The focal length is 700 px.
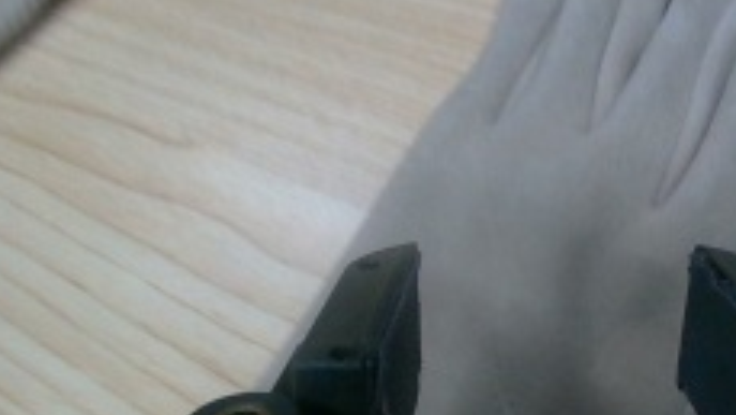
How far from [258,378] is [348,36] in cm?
9.8

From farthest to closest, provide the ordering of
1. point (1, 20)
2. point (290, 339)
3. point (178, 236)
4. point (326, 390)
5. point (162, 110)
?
point (1, 20) > point (162, 110) > point (178, 236) > point (290, 339) > point (326, 390)

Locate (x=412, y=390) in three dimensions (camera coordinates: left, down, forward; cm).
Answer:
(-0.6, 2.4, 9.0)

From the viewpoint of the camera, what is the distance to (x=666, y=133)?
0.154m

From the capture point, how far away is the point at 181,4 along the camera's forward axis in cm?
22.0

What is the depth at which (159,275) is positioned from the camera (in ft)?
0.550

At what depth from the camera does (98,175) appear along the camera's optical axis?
0.188 metres

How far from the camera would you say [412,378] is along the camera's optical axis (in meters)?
0.091

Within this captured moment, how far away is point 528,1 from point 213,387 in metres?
0.123

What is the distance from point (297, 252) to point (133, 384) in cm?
4.4

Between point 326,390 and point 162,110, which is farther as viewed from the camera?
point 162,110

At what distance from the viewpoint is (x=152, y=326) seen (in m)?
0.160

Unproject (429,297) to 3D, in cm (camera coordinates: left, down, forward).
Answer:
(-1.3, 1.8, 14.0)

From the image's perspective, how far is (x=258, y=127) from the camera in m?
0.187

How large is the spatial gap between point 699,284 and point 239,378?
0.318ft

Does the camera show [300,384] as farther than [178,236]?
No

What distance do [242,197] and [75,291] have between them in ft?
0.139

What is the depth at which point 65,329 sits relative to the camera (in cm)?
16.5

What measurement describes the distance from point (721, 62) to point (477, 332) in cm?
9.1

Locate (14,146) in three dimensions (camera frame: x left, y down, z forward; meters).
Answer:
(0.090, -0.015, 0.199)

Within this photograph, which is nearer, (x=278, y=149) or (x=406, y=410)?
(x=406, y=410)

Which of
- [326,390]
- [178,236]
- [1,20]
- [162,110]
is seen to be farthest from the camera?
[1,20]

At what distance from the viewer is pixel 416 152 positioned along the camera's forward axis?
0.171 meters
